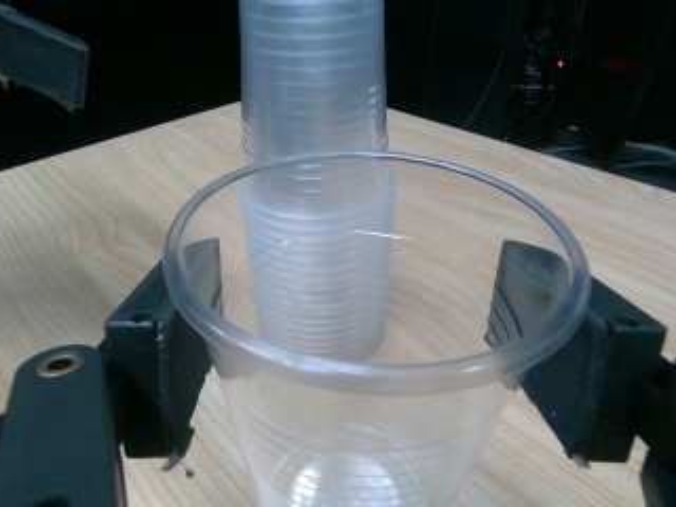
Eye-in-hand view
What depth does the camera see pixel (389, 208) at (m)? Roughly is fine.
0.10 m.
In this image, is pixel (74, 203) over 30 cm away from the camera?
Yep.
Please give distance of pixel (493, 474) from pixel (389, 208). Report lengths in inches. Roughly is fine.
6 in.
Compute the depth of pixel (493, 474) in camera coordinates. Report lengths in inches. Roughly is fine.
7 in.
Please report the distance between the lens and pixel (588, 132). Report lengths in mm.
1701 mm.
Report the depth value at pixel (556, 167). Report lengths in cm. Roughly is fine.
42 cm.
